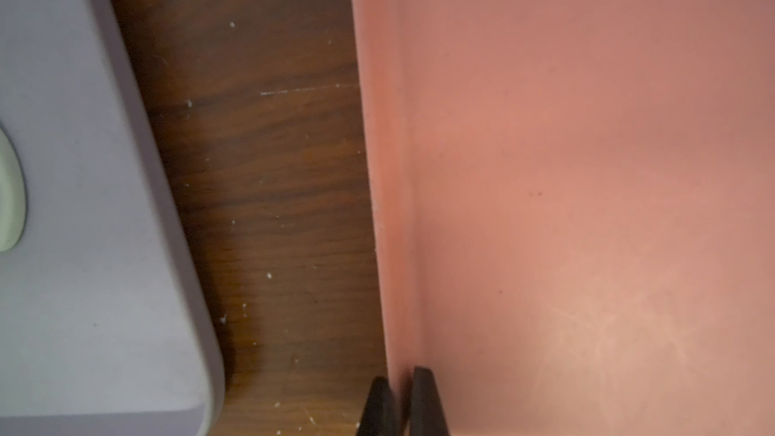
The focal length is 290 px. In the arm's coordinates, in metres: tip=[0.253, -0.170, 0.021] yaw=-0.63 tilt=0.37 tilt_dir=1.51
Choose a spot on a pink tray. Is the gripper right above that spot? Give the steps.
Pink tray: at (387, 157)
Where the gripper would land: (387, 352)
Gap right in the picture ≈ 0.001 m
Gap up in the picture ≈ 0.063 m
Picture right, in the arm's axes = (cos(yaw), sin(yaw)) = (cos(-0.63), sin(-0.63)) = (0.808, -0.589)
Picture up, in the arm's axes = (-sin(yaw), cos(yaw)) = (0.589, 0.808)
Move = gap right × picture right + gap up × picture up = 0.001 × (0.808, -0.589) + 0.063 × (0.589, 0.808) = (0.038, 0.050) m
Target = tip + move = (0.253, -0.170) + (0.038, 0.050) = (0.291, -0.120) m
Length of the move = √(0.038² + 0.050²) = 0.063 m
Lined up (within 0.02 m)? 0.063 ≥ 0.02, so no
